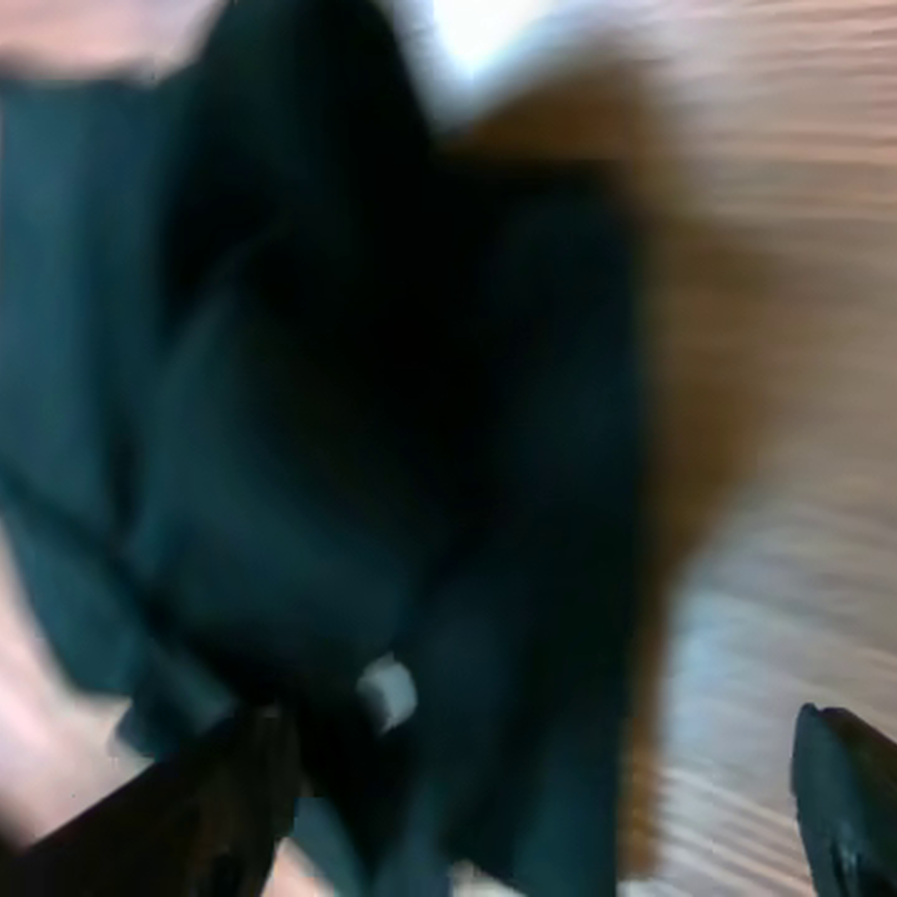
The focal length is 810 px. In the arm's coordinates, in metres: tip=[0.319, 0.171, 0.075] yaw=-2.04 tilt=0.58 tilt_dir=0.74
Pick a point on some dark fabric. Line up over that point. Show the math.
Dark fabric: at (307, 409)
Spot straight below the gripper: (764, 538)
Gap right in the picture ≈ -0.072 m
Gap up in the picture ≈ 0.027 m
Picture right, in the arm's axes = (cos(yaw), sin(yaw)) = (cos(-2.04), sin(-2.04)) = (-0.452, -0.892)
Picture up, in the arm's axes = (-sin(yaw), cos(yaw)) = (0.892, -0.452)
Move = gap right × picture right + gap up × picture up = -0.072 × (-0.452, -0.892) + 0.027 × (0.892, -0.452) = (0.057, 0.052) m
Goal = tip + move = (0.319, 0.171) + (0.057, 0.052) = (0.376, 0.223) m
Length of the move = √(0.057² + 0.052²) = 0.077 m
Lined up before moving (within 0.02 m)? 0.077 ≥ 0.02, so no
